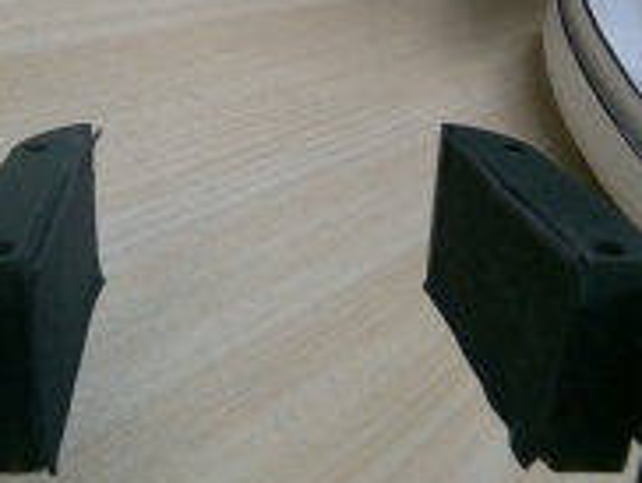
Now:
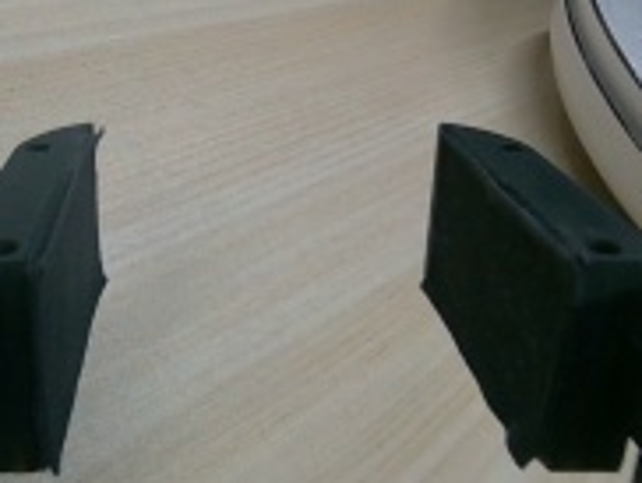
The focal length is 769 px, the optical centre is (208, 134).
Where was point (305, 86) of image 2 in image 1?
[300, 79]
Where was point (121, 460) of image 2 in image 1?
[117, 430]
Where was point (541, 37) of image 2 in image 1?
[534, 35]
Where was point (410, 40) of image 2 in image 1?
[405, 37]
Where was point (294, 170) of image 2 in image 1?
[288, 160]
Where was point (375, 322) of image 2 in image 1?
[366, 306]
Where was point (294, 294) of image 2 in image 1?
[287, 278]
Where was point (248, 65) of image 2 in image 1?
[245, 58]
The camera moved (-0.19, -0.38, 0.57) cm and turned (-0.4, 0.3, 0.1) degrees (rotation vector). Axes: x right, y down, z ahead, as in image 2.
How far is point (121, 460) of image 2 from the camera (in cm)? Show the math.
Same point in image 1: (117, 430)
Lens distortion: small
Without the rotation = (117, 430) rotated by (0.4, -0.3, -0.1) degrees = (114, 424)
Parallax in y = 424 − 460 = -36 px
Pixels from centre = 424 − 134 = 290 px
Depth = (focal length × move down − pixels from centre × move ahead) ÷ parallax = (769 × (-0.38) − 290 × 0.57) ÷ (-36) = (-292.22 − 165.3) ÷ (-36) = -457.52 ÷ (-36) = 12.7 cm
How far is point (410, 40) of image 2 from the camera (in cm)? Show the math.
Same point in image 1: (405, 37)
Lens distortion: small
Without the rotation = (405, 37) rotated by (0.4, -0.3, -0.1) degrees = (401, 31)
Parallax in x = 401 − 410 = -9 px, too small to triangulate
Depth by eye ≈ 25.7 cm
